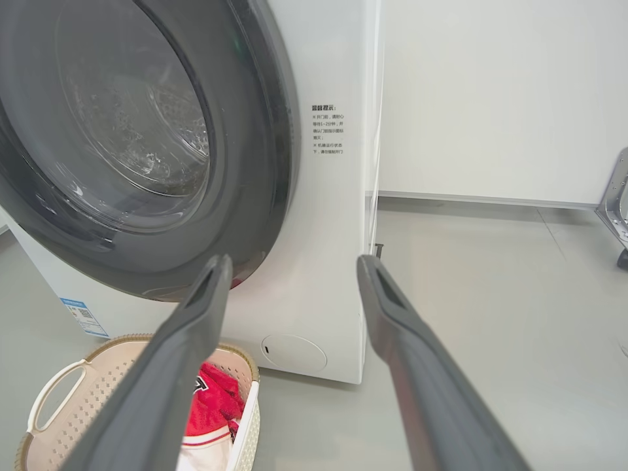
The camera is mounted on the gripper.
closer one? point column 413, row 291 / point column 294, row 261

That's point column 294, row 261.

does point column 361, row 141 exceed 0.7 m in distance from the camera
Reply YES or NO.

NO

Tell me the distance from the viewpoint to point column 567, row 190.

0.870 m, roughly.

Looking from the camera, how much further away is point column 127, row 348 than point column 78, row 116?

Point column 127, row 348 sits 0.102 m further back.

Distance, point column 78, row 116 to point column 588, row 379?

Around 0.886 m, point to point.

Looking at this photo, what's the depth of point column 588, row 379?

Roughly 0.569 m.

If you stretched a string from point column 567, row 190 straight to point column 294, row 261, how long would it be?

About 0.834 m apart.

